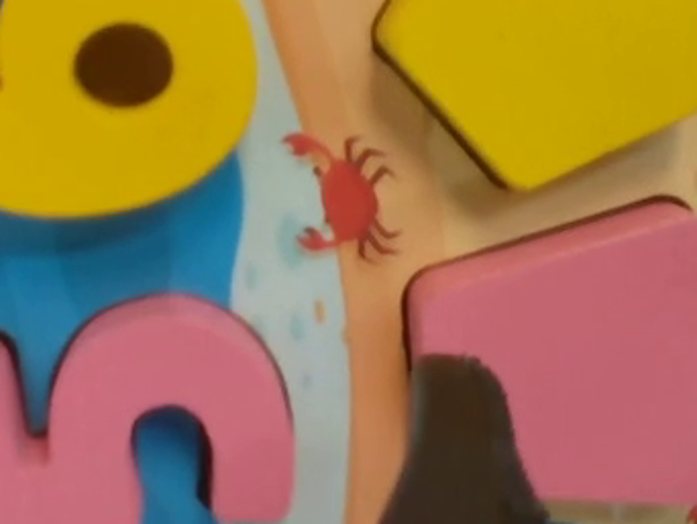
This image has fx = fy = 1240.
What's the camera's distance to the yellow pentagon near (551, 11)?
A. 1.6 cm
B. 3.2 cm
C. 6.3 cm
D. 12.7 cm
D. 12.7 cm
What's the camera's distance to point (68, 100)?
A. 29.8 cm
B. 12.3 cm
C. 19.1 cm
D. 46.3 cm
B. 12.3 cm
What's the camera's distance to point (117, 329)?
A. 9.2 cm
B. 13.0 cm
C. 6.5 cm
B. 13.0 cm
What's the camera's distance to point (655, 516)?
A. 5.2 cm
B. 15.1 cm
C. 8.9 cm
B. 15.1 cm
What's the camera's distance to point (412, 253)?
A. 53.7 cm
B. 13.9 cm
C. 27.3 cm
B. 13.9 cm
